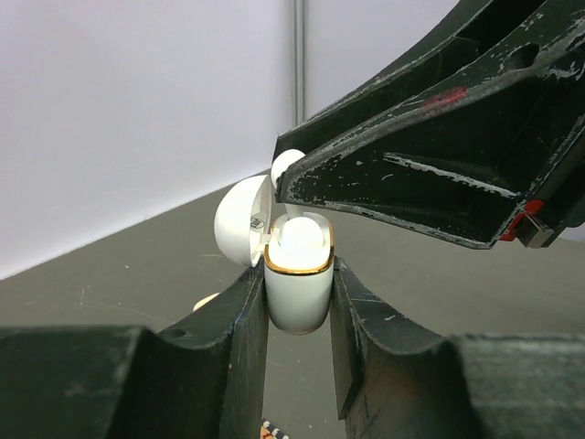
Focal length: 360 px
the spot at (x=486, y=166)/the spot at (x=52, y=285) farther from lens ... spot at (x=52, y=285)
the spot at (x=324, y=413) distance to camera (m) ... 0.36
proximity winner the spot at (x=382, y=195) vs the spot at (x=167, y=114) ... spot at (x=382, y=195)
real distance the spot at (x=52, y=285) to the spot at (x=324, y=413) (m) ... 0.45
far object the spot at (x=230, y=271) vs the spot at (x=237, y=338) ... spot at (x=230, y=271)
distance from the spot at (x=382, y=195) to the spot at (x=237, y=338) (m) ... 0.08
